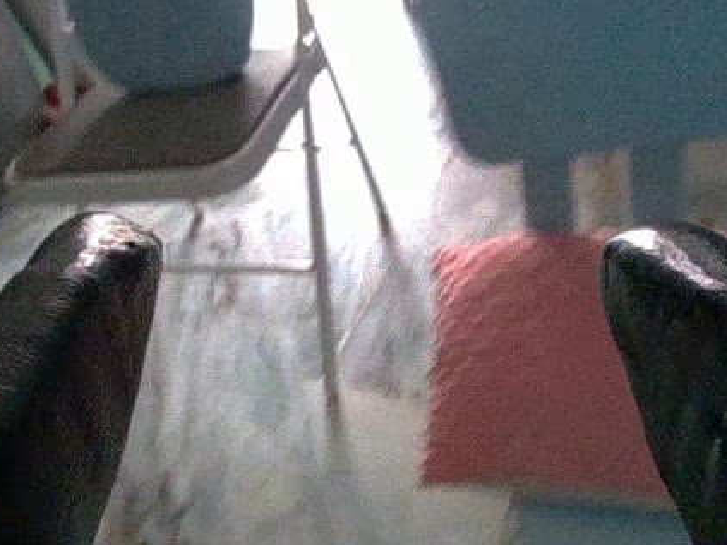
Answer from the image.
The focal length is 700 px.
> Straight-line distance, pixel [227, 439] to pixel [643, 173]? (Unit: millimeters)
~695mm
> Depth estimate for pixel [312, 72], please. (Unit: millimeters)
~956mm
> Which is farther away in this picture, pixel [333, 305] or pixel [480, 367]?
pixel [333, 305]
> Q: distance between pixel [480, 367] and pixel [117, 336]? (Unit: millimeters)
~495mm
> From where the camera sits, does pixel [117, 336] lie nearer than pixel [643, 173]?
yes
